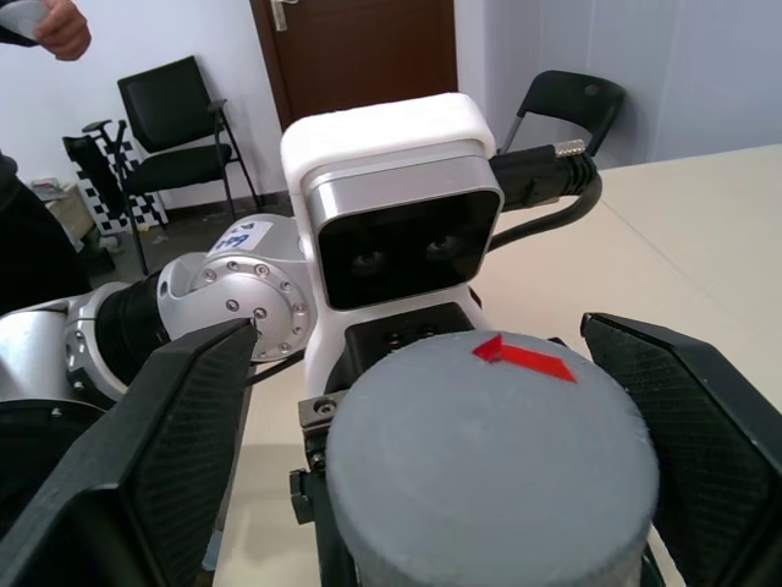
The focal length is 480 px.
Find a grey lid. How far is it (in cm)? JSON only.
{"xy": [477, 473], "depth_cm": 6.2}
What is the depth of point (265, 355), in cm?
21.0
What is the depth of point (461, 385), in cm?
7.3
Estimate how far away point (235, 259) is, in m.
0.188
